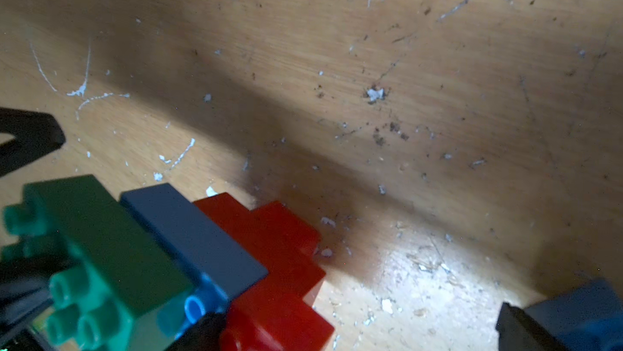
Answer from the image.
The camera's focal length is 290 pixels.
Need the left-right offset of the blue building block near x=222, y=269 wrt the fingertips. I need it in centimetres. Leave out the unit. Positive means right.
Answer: -4.4
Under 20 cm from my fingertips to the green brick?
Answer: Yep
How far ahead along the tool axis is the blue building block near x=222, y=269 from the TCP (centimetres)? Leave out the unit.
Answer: 0.7
